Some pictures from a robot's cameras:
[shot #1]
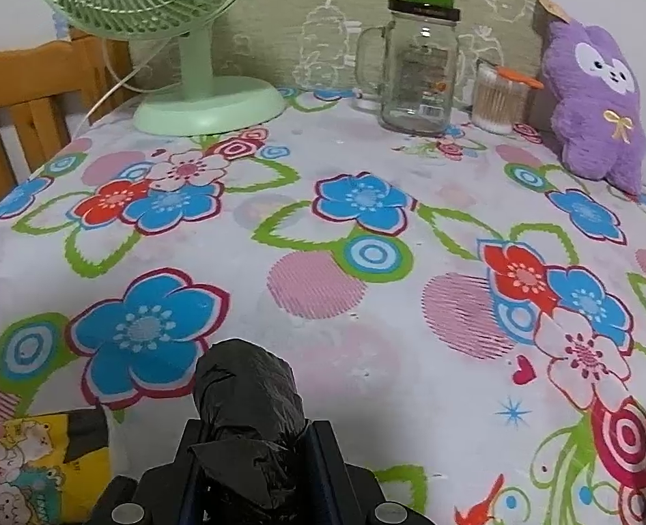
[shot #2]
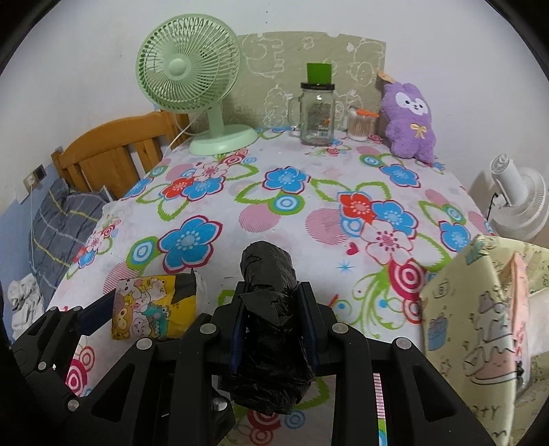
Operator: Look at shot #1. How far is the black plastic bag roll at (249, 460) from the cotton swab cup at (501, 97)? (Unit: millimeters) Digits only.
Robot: 483
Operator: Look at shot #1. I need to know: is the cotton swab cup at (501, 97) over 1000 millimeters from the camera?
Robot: no
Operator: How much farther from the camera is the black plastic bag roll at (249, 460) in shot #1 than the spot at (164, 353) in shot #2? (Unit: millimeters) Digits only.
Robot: 26
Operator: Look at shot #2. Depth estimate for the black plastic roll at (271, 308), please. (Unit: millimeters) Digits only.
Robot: 97
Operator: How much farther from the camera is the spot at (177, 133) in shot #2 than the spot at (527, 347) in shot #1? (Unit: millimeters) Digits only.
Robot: 336
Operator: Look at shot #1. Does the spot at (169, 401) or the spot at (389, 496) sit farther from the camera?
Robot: spot at (169, 401)
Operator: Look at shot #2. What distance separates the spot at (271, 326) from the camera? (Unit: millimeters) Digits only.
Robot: 95
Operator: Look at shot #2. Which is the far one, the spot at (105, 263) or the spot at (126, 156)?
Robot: spot at (126, 156)
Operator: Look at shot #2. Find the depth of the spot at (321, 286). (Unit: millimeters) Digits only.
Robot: 195
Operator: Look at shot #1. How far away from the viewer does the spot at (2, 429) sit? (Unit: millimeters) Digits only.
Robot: 121
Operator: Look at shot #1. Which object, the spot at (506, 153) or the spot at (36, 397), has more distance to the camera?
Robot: spot at (506, 153)
